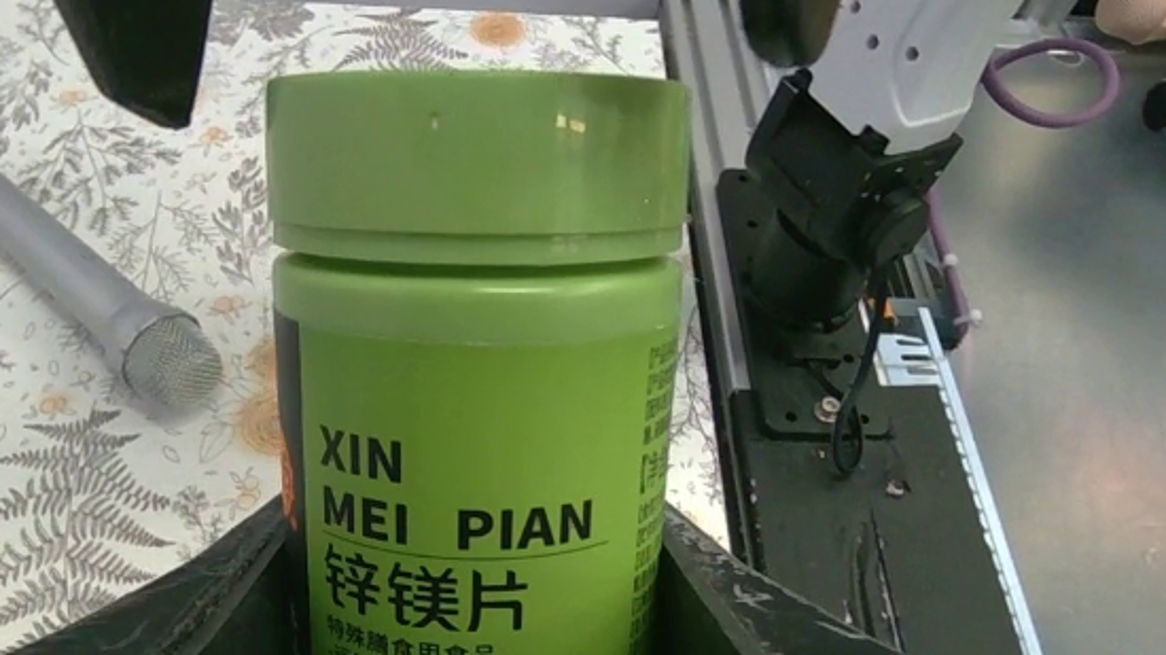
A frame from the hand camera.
**If your gaze crosses the photo side to side and lands on the green cap seen at 458,168 later than the microphone seen at 147,335, which edge is it heading toward, left or right?**
right

**From the camera's view, is it untrue that the green cap seen at 458,168 is not to the left of the microphone seen at 147,335?**
no

**If a radar at the camera scanned the scene, which of the green cap seen at 458,168 or the microphone seen at 147,335 would give the longer echo delay?**
the microphone

